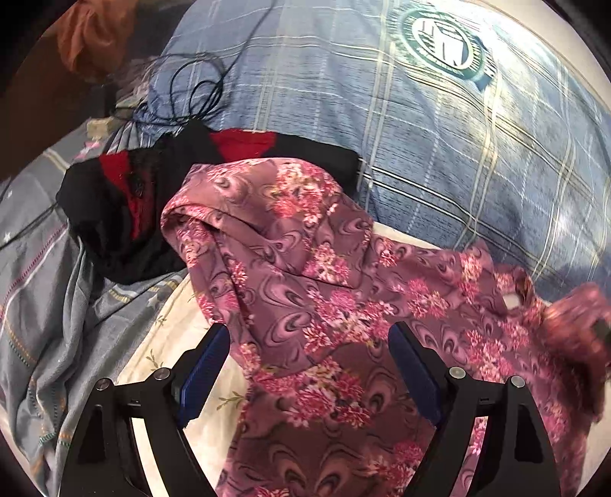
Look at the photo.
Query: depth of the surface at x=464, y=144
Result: Around 24.2cm.
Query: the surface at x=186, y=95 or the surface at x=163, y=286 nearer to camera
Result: That would be the surface at x=163, y=286.
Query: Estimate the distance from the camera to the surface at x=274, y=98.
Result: Roughly 28.6cm from the viewpoint.
